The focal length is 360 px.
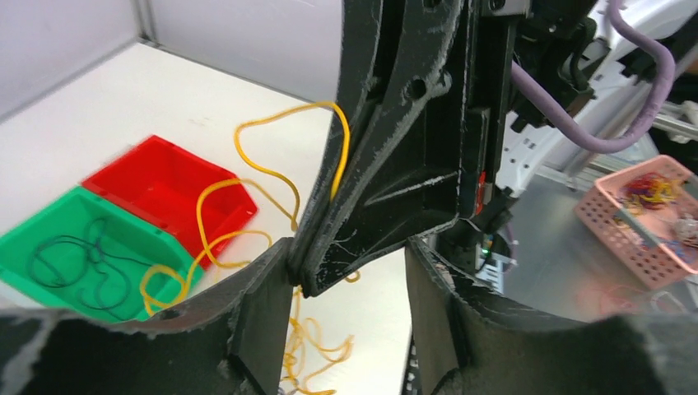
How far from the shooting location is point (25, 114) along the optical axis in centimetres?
57.8

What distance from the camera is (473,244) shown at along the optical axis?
577 mm

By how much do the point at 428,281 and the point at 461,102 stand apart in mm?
77

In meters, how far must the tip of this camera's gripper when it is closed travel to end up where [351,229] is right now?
0.022

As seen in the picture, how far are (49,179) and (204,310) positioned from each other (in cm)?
60.3

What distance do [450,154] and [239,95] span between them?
2.202ft

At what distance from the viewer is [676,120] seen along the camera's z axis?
107.8 centimetres

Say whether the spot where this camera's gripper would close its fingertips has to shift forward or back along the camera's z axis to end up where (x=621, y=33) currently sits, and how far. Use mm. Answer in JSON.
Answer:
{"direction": "forward", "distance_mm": 116}

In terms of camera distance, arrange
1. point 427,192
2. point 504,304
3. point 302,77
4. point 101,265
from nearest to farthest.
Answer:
point 504,304 → point 427,192 → point 101,265 → point 302,77

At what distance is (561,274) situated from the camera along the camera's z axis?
2.010ft

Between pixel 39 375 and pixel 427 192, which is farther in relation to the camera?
pixel 427 192

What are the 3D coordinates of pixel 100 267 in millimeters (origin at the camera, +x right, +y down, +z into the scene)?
(-321, 87, 443)

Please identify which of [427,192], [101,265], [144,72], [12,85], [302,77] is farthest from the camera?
[302,77]

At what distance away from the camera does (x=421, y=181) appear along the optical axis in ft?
0.488

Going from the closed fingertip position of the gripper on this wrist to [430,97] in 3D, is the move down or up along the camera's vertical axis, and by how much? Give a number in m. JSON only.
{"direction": "up", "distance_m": 0.058}

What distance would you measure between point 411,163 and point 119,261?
0.455 metres

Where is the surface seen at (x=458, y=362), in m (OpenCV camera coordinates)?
(0.020, 0.032, 0.069)

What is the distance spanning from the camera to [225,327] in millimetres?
66

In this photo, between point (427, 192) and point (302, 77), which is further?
point (302, 77)

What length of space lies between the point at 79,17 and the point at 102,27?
0.181ft

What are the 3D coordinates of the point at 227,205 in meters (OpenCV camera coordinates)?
(-0.188, 0.010, 0.526)

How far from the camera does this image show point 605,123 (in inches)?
26.61

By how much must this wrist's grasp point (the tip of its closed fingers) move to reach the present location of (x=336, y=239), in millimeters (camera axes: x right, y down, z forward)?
(-4, -5, -26)

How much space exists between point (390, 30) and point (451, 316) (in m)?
0.108

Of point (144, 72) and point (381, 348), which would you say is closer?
point (381, 348)

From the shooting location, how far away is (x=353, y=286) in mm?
510

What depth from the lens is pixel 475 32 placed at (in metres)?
0.131
